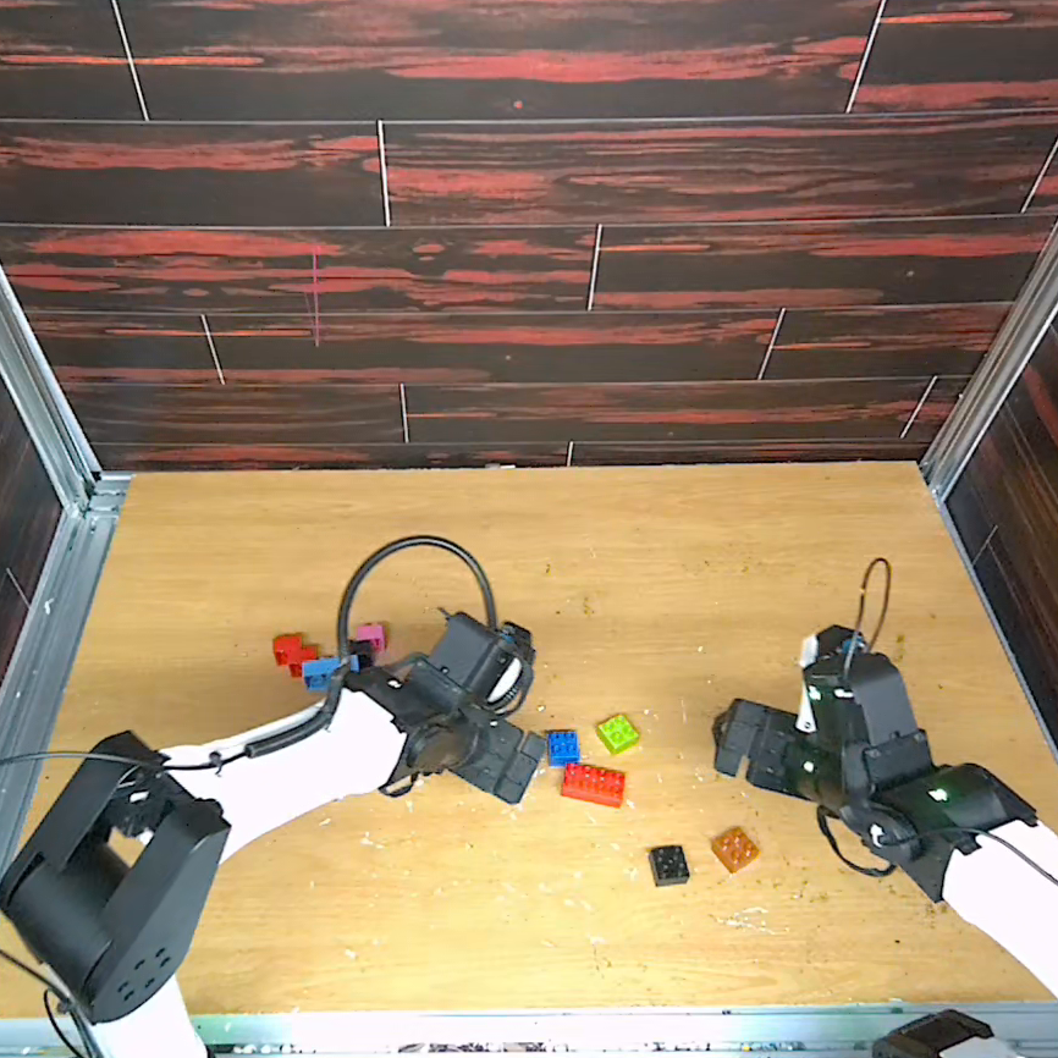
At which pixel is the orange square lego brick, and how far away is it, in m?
(732, 848), 0.890 m
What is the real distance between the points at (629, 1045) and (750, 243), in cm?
81.8
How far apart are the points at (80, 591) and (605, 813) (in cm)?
70.6
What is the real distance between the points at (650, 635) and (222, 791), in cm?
70.3
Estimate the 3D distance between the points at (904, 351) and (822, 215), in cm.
24.3
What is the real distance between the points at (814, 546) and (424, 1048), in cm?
75.8
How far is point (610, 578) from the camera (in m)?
1.116
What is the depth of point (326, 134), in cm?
87.7
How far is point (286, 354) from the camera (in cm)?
109.1
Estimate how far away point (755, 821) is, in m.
0.925
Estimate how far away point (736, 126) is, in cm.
86.5
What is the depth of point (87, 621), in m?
1.098
